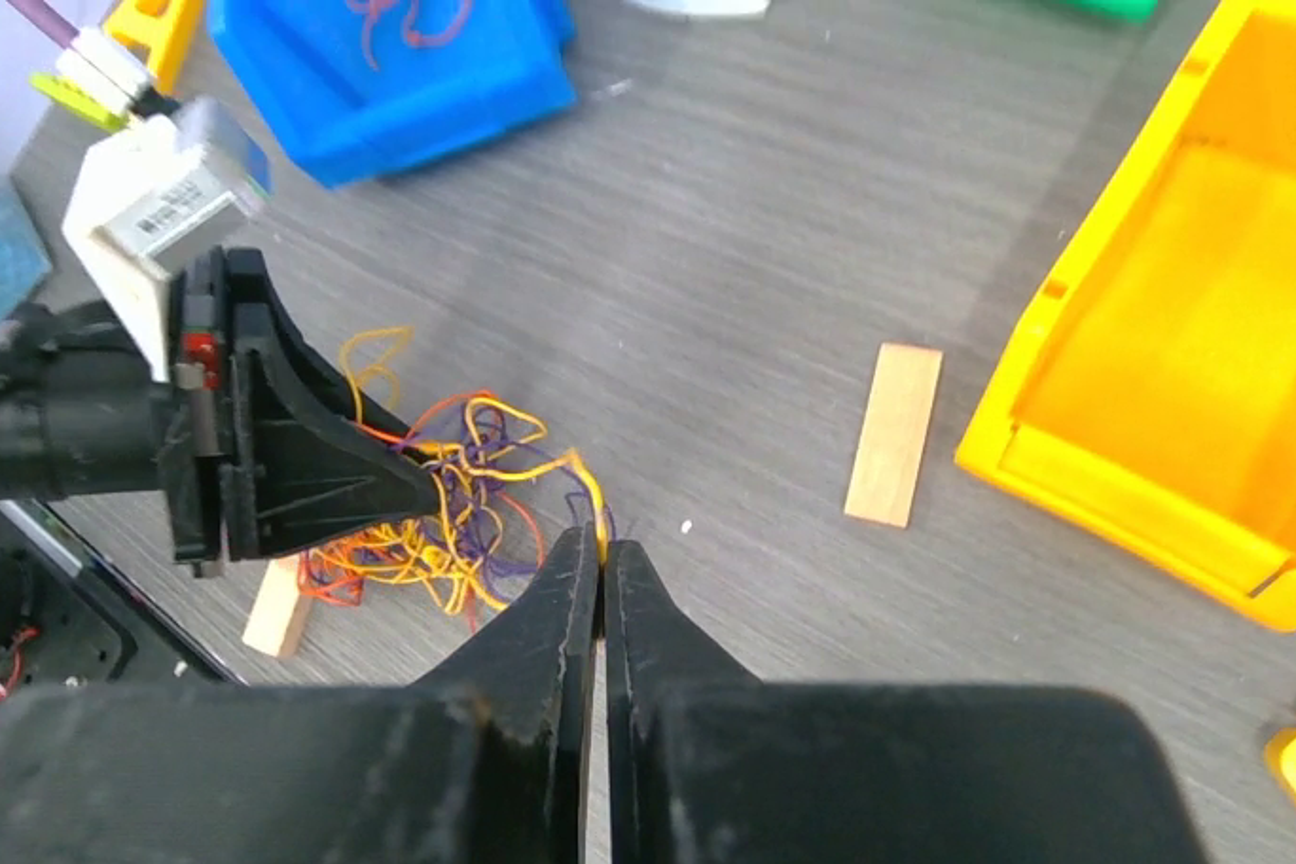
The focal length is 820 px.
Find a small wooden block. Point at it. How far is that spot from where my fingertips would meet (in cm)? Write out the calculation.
Where the fingertips would meet: pixel (599, 550), depth ≈ 14.9 cm
Small wooden block: pixel (910, 364), depth ≈ 34.4 cm
Forward = object depth - fingertip depth = 34.4 - 14.9 = 19.5 cm
Right of the fingertips ≈ 12.7 cm
Down from the fingertips ≈ -5.6 cm
Straight-line distance = sqrt(forward^2 + right^2 + down^2) = sqrt(19.5^2 + 12.7^2 + (-5.6)^2) = 23.9 cm
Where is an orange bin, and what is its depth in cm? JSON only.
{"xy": [1194, 417], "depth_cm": 31.3}
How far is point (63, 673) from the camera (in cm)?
46.4
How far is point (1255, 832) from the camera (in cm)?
28.2
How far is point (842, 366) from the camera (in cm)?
36.5
